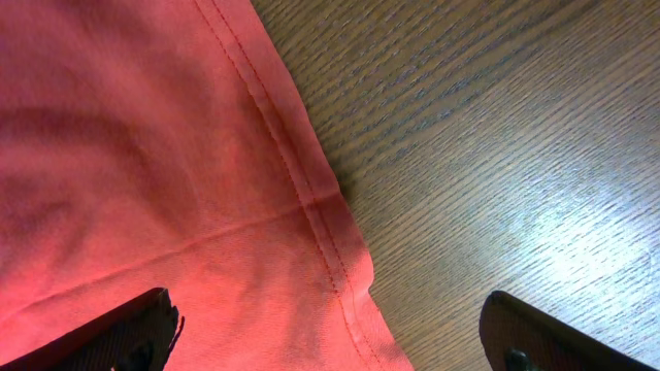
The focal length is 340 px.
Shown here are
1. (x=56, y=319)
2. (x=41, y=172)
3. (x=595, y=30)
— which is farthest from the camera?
(x=56, y=319)

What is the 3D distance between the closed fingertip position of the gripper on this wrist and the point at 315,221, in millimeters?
58

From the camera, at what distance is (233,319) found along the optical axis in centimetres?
16.2

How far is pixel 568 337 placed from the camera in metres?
0.065

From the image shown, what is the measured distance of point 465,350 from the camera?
0.528 ft

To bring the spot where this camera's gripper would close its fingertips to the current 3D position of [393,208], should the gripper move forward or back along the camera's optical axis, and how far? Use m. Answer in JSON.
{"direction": "forward", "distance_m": 0.052}

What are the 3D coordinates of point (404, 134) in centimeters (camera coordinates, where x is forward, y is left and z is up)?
(13.9, -3.2, 2.1)

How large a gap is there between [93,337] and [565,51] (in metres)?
0.172

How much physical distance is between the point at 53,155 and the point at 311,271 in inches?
4.97

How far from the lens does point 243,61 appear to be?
135 mm

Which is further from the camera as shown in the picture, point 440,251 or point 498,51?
point 440,251

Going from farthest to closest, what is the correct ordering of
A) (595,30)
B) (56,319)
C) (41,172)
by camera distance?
(56,319), (41,172), (595,30)

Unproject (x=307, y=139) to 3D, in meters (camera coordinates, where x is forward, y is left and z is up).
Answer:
(0.141, 0.008, 0.019)

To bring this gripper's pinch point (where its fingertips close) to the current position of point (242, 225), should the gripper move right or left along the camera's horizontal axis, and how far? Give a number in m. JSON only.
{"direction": "left", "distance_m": 0.038}

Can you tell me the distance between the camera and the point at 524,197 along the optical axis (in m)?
0.142

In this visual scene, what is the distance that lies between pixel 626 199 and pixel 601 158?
0.022 meters

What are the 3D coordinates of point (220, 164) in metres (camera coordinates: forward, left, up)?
(0.144, 0.046, 0.009)

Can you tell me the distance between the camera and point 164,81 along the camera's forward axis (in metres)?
0.137

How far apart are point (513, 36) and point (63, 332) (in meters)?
0.251

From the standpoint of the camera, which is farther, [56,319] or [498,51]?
[56,319]

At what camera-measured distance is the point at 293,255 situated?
0.153 m

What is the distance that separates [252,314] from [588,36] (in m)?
0.184

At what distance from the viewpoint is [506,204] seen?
0.143 m

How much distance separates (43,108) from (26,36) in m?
0.029

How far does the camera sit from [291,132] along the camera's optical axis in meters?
0.141

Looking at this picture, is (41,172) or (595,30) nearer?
(595,30)

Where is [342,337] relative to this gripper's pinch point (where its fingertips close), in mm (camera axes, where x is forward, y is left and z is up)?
(67, -8, -40)
